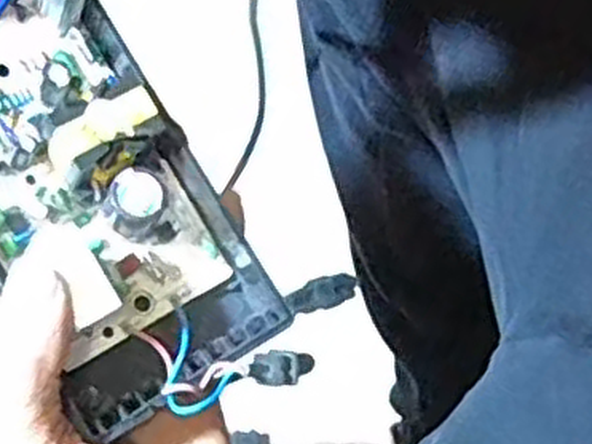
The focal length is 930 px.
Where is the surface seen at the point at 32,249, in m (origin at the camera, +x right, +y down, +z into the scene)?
(-0.089, 0.009, 0.305)

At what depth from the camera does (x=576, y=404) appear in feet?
1.28

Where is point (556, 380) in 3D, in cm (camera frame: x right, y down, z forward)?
(10.7, 6.6, 39.9)

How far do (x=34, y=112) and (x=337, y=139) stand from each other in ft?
0.97

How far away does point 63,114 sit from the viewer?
0.965ft

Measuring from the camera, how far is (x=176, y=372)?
0.30 metres

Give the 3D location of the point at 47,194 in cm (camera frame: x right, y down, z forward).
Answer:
(-8.5, -1.0, 30.9)

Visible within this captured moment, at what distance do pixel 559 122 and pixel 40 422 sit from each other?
29.8cm

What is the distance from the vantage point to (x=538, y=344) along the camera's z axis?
1.353 ft

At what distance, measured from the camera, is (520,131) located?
0.47 m

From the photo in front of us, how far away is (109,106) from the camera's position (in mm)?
297

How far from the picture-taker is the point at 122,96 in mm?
299

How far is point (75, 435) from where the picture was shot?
27.8 centimetres

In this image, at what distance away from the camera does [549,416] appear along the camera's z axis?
1.283 feet
